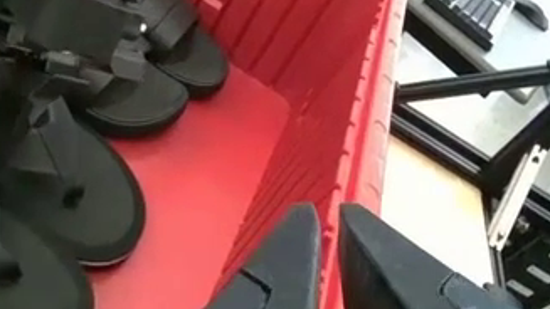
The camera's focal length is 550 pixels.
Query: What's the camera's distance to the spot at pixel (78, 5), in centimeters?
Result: Roughly 26.2 cm.
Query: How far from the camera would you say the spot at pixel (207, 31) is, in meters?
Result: Around 0.632 m.
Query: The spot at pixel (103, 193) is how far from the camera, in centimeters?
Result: Roughly 40.9 cm.
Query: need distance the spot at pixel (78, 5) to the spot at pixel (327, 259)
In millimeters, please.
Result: They're about 169 mm apart.
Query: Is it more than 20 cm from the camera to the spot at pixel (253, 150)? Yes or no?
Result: Yes.
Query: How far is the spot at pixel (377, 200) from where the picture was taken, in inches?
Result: 11.3 in, roughly.
